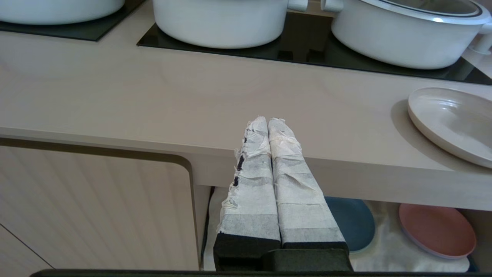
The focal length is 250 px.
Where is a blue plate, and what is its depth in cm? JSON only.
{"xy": [354, 222], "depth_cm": 74.3}
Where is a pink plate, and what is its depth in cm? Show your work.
Pixel: (437, 231)
Edge pixels: (402, 228), (475, 235)
Size in the image = √((475 − 402)² + (235 − 228)²) = 73 px
Actual size ≈ 20.3 cm
Distance = focal length × actual size / size in the image = 250 × 20.3 / 73 = 69.5 cm
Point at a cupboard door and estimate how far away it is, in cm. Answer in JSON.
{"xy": [92, 207], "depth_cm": 45.1}
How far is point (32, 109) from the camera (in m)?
0.35
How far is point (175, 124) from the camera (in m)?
0.36
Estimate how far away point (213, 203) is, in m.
0.74
